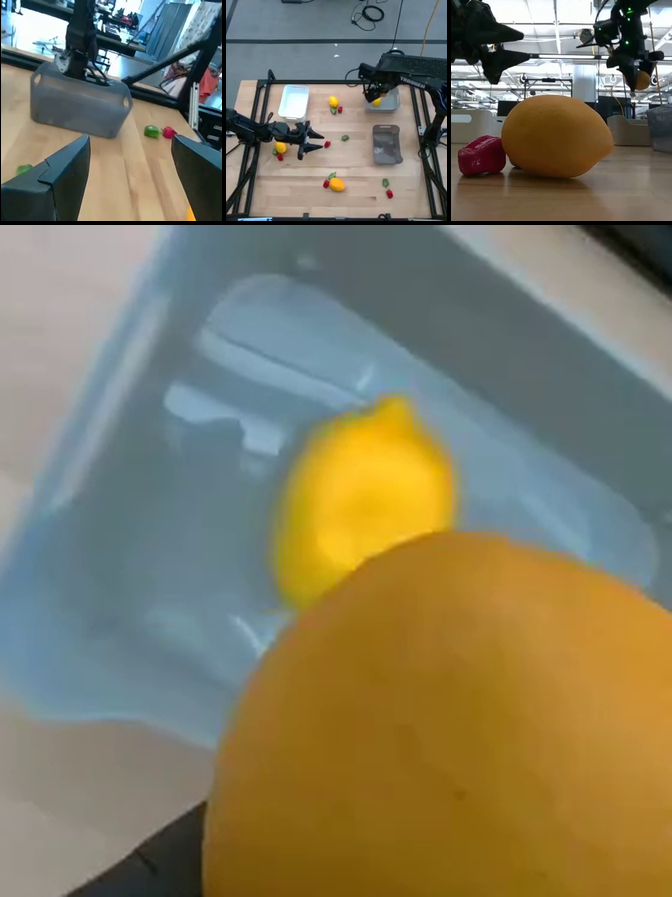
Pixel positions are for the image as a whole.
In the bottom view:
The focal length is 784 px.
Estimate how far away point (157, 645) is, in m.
0.245
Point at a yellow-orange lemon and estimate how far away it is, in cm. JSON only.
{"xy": [361, 494], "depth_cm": 20.0}
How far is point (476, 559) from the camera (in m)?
0.074
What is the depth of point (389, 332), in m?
0.237
